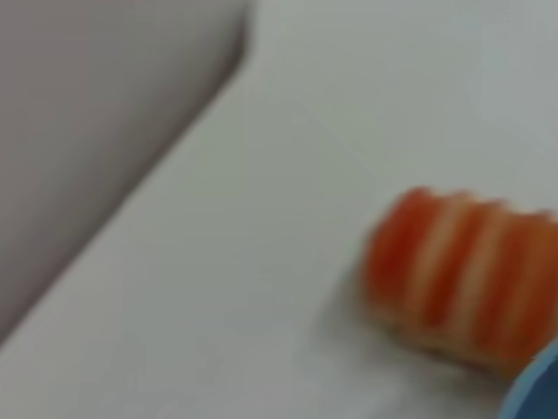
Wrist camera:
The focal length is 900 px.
Input: For this image, determine the depth of the spot at <50, 217>.
Output: 38.8 cm
Input: For this image, determine the depth of the spot at <532, 183>.
Output: 36.9 cm
Input: For this image, determine the depth of the spot at <554, 115>.
Output: 38.8 cm
Input: For this image, determine the depth of the spot at <152, 416>.
Output: 32.8 cm
Input: For this image, determine the depth of the spot at <459, 410>.
Output: 31.7 cm
Input: For this image, determine the depth of the spot at <250, 183>.
Output: 38.6 cm
Input: From the viewpoint of this shot, is the spot at <306, 223> under 19 cm away? (Y/N)
Output: N
Input: Could you work out the distance between the spot at <152, 416> and the spot at <50, 217>?
Output: 10.8 cm
